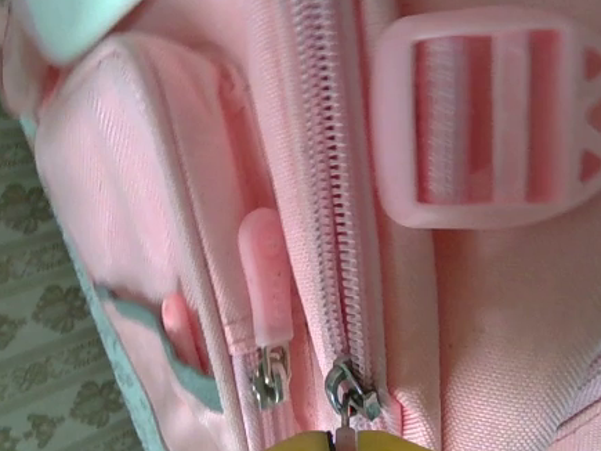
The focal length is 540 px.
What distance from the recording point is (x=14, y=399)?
69.9cm

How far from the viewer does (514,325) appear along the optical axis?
0.095 meters

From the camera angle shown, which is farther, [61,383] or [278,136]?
[61,383]

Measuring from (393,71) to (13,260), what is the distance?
0.746 meters

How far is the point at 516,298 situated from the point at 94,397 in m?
0.766

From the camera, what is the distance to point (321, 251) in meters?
0.093

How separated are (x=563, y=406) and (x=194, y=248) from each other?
0.271 ft

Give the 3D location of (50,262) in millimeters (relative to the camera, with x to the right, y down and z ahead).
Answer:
(-335, 50, 741)

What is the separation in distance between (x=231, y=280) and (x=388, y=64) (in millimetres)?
60

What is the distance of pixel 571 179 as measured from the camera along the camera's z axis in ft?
0.273

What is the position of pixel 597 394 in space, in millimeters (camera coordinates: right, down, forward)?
(60, 34, 104)

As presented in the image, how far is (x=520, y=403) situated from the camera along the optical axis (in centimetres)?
9.5

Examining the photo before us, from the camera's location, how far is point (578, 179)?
3.29 inches

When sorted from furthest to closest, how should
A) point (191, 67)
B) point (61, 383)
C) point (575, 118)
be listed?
point (61, 383)
point (191, 67)
point (575, 118)

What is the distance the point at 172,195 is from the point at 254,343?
38 millimetres

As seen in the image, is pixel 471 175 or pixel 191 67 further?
pixel 191 67

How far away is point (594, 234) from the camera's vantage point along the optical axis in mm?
91

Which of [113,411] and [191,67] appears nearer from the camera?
[191,67]

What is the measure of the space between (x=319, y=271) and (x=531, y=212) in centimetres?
3.6

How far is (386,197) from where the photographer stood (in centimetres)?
8.8

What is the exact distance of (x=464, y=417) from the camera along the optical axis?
0.100 m

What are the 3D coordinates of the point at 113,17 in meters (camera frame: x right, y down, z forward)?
(-0.048, -0.053, 0.144)

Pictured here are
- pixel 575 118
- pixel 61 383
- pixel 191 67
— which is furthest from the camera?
pixel 61 383
